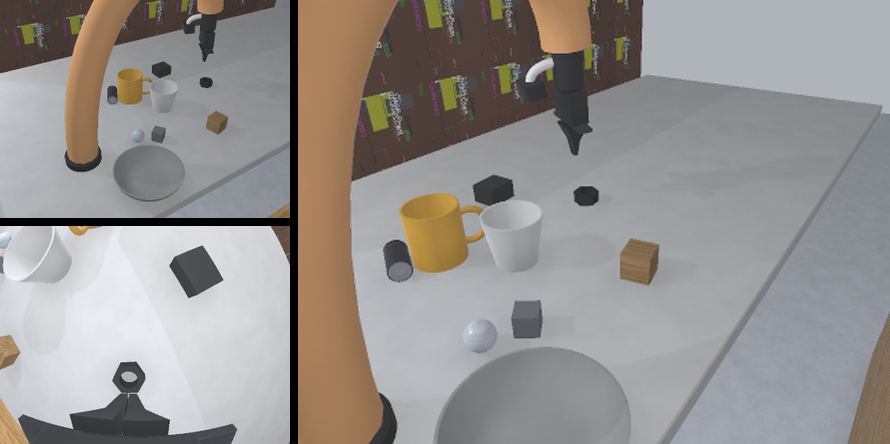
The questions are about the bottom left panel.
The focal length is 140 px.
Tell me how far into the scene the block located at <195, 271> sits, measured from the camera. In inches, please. approx. 6.1 inches
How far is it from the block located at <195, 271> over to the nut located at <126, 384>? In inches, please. approx. 6.9 inches
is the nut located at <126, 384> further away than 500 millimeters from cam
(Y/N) N
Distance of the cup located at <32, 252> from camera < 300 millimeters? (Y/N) Y
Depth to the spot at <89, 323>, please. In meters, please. approx. 0.189 meters
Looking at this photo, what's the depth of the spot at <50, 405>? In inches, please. approx. 7.9 inches
